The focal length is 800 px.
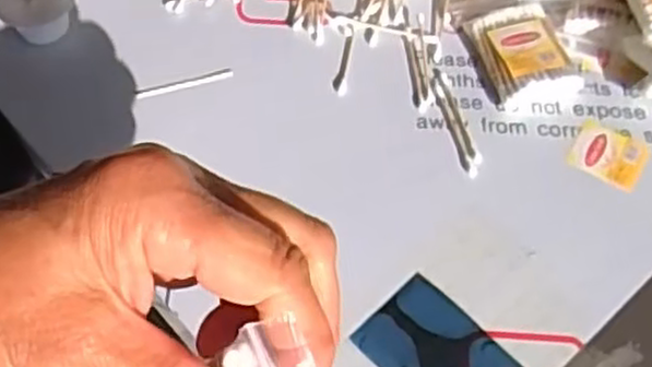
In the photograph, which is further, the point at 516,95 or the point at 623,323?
the point at 516,95

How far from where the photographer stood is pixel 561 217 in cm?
50.4

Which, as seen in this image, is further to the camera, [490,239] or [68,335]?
[490,239]

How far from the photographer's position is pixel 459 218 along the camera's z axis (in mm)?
500

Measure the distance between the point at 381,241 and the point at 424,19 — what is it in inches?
7.03

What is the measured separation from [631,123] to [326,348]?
39.5 cm

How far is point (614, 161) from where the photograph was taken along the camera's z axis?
0.527 meters

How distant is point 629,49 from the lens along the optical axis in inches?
21.72

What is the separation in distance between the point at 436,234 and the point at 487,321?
60 millimetres

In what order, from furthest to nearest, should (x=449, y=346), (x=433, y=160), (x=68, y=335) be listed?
(x=433, y=160) → (x=449, y=346) → (x=68, y=335)

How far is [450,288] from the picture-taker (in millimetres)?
474

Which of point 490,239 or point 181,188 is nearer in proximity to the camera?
point 181,188

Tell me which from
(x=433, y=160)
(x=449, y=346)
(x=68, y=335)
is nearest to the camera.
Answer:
(x=68, y=335)

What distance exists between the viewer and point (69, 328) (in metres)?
0.195

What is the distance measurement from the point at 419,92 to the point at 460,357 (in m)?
0.182

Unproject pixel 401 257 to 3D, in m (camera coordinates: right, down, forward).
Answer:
(0.044, 0.043, 0.483)

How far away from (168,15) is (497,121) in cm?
24.4

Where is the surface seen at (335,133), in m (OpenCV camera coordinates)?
(0.006, -0.033, 0.532)

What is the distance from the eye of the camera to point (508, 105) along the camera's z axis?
1.775 feet

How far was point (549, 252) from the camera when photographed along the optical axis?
19.30 inches

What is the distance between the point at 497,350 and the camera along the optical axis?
1.507ft

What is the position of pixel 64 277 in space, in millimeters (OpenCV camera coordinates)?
(-65, 24, 197)

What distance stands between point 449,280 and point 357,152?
0.103 meters
